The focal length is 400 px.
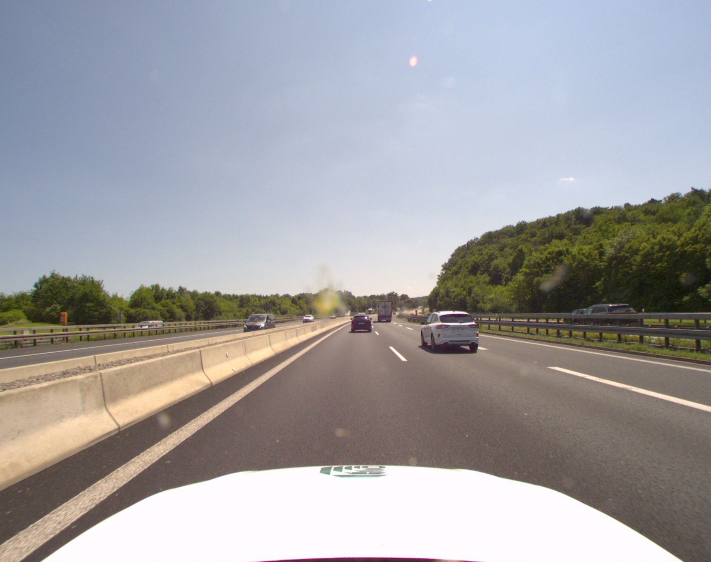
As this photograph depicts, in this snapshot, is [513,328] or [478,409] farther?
[513,328]

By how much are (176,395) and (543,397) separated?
21.7 feet

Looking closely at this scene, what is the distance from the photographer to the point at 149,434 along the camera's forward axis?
5046 mm

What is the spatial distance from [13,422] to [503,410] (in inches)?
245

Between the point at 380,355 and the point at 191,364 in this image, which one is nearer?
the point at 191,364

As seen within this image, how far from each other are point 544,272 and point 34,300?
317ft

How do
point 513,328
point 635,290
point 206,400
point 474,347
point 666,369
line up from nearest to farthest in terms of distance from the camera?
point 206,400 → point 666,369 → point 474,347 → point 513,328 → point 635,290

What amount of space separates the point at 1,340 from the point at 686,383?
2857cm

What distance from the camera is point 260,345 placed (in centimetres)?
1402

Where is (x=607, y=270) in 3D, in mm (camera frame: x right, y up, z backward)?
(43628, 1545, -71429)

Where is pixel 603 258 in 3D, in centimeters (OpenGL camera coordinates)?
(4205, 352, -7002)

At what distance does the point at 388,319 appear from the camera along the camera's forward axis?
245 ft

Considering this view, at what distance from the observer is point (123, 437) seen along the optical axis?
495cm

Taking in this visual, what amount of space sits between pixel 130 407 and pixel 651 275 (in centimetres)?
6455

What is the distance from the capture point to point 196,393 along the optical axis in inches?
307

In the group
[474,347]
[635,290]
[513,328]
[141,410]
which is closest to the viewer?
[141,410]

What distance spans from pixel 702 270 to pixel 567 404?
56.9 metres

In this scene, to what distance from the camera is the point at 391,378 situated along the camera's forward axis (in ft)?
31.1

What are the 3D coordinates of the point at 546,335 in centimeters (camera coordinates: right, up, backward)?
(1066, -307, -2262)

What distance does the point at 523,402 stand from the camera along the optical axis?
6.73 meters

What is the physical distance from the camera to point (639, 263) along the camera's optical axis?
2162 inches

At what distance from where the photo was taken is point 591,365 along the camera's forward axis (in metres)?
11.5

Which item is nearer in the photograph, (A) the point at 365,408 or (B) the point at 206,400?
(A) the point at 365,408
